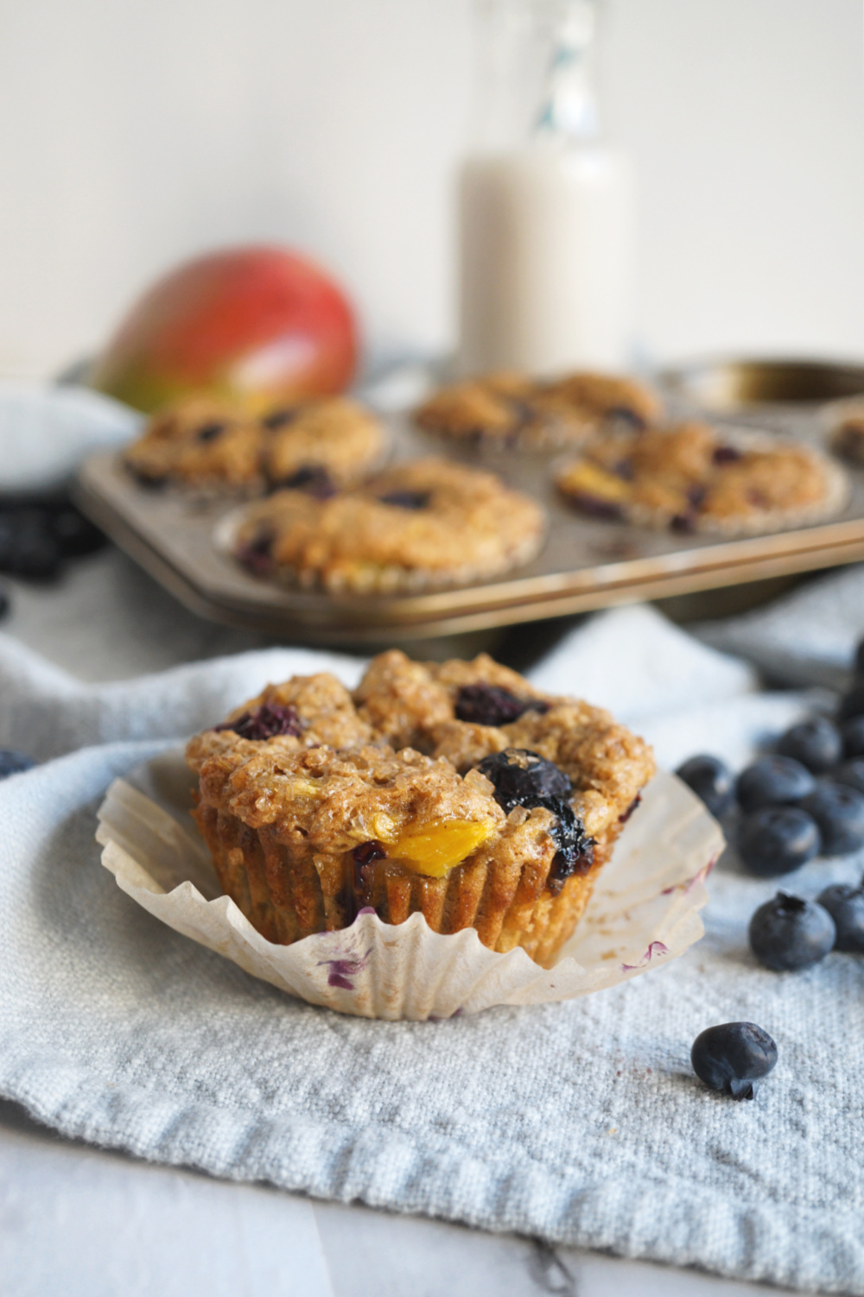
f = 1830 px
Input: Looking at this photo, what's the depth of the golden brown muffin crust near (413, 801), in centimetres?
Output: 28.2 centimetres
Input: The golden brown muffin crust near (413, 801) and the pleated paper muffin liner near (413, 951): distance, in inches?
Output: 0.9 inches
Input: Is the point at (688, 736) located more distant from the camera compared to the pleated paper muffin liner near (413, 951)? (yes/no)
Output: yes
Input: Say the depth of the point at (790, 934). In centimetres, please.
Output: 30.6 centimetres
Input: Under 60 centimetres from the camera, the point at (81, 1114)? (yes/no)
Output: yes
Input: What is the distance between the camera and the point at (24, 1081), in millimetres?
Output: 274 millimetres
